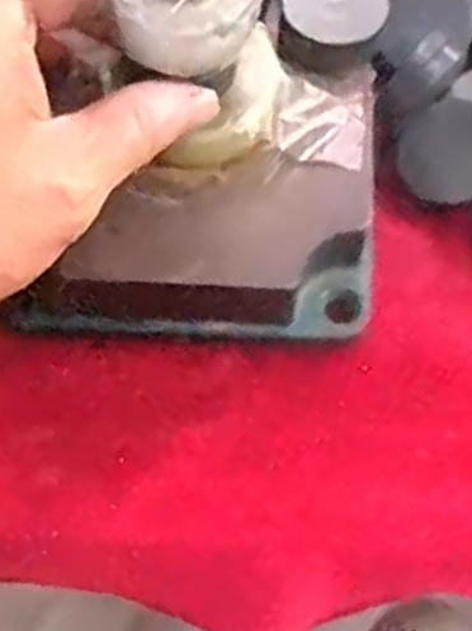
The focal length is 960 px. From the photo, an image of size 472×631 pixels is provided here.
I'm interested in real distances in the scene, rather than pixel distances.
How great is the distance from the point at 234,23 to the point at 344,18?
6.7 cm

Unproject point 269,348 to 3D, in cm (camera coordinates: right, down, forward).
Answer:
(1.0, 1.1, 31.1)

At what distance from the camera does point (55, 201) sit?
9.88 inches

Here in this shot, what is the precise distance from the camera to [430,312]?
31.5 cm

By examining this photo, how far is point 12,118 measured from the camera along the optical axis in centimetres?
24.1

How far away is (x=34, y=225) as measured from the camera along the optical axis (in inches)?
9.86

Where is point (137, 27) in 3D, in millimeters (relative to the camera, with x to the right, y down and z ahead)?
(-26, -76, 261)

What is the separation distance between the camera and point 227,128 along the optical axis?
0.289 m

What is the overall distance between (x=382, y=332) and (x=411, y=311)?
0.039 feet

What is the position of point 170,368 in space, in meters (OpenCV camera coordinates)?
(-0.021, 0.017, 0.308)

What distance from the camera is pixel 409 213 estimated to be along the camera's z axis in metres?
0.324

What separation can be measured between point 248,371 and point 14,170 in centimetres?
10.6

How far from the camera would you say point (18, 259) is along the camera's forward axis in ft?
0.832

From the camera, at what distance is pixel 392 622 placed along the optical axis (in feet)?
2.503

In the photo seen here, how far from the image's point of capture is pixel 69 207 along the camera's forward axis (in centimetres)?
25.4

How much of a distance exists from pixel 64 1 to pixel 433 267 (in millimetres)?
141
